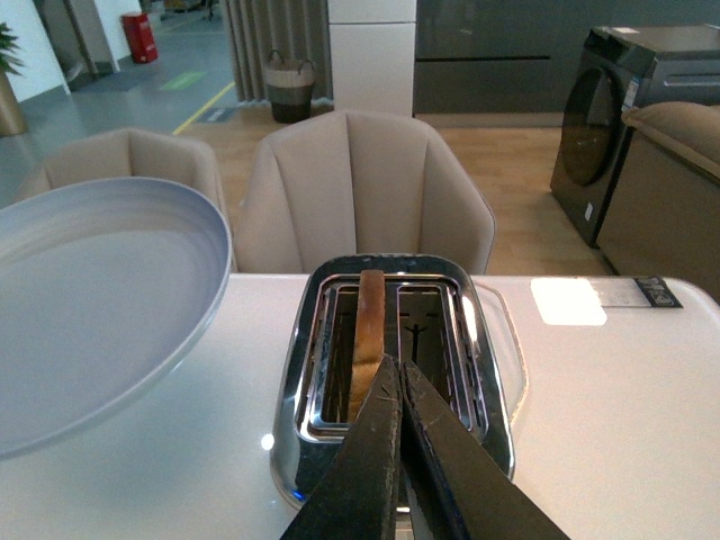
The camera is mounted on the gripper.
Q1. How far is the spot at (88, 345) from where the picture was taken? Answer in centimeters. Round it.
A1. 26 centimeters.

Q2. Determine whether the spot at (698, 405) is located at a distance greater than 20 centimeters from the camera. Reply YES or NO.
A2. YES.

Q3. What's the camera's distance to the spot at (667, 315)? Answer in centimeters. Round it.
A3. 64 centimeters.

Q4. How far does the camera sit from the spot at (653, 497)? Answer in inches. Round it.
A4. 17 inches.

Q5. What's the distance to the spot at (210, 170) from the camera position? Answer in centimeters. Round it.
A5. 81 centimeters.

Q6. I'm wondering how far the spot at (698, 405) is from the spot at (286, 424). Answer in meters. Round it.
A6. 0.50 meters.

